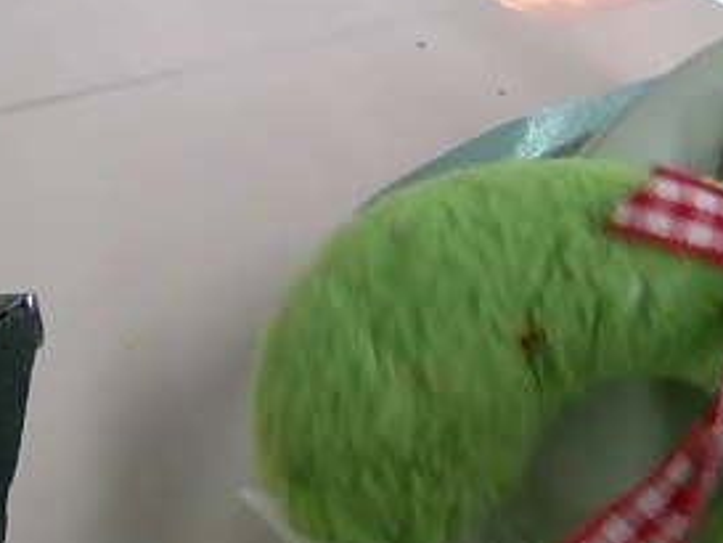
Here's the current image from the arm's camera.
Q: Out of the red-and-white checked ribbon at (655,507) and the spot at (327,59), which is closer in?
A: the red-and-white checked ribbon at (655,507)
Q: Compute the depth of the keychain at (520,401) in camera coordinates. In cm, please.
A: 10.3 centimetres
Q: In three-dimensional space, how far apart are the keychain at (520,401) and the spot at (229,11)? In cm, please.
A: 37.5 centimetres
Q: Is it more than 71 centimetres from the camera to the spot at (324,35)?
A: no
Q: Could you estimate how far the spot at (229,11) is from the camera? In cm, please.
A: 44.9 centimetres
